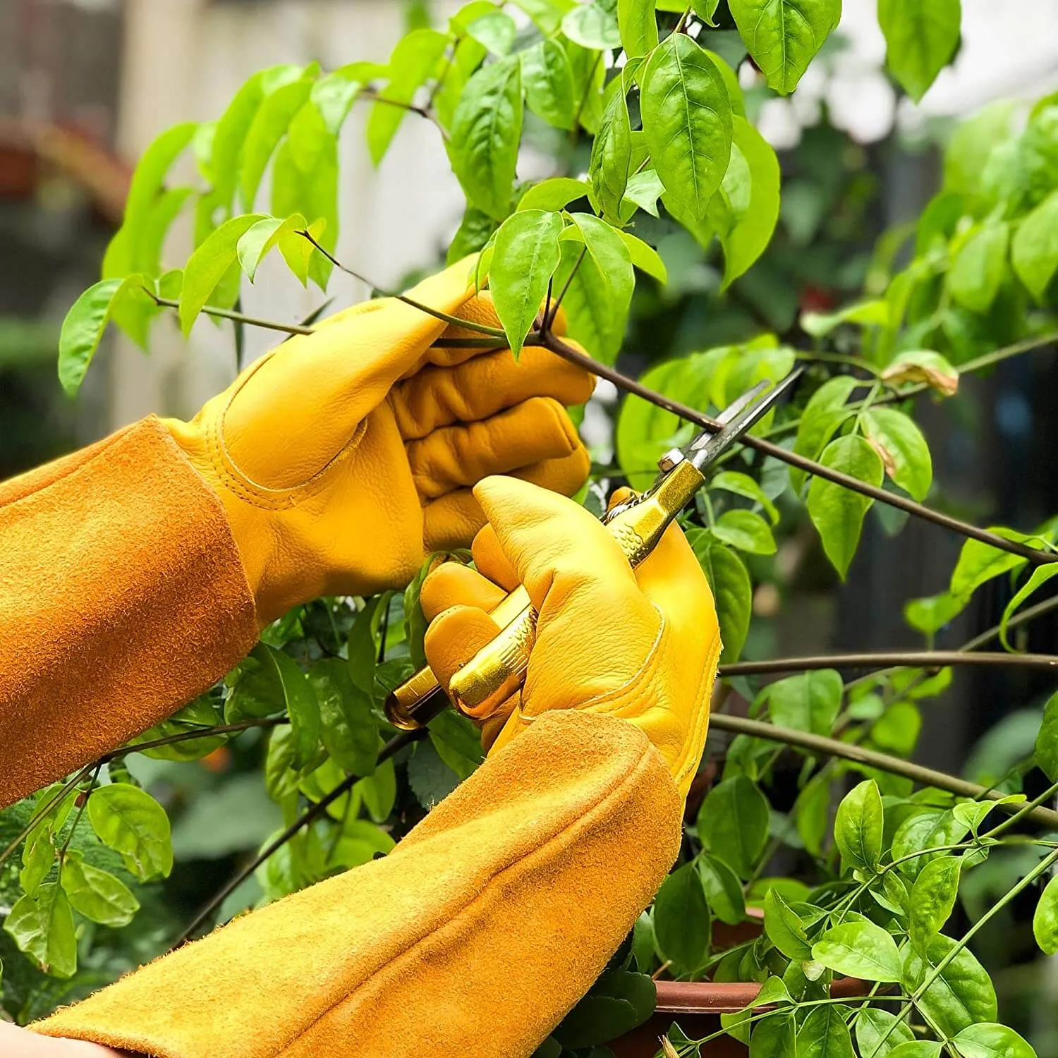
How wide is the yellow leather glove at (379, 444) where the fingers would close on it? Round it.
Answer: 0.12 m
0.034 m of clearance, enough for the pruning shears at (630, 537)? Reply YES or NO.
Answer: NO
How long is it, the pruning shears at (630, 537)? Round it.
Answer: 0.23 m
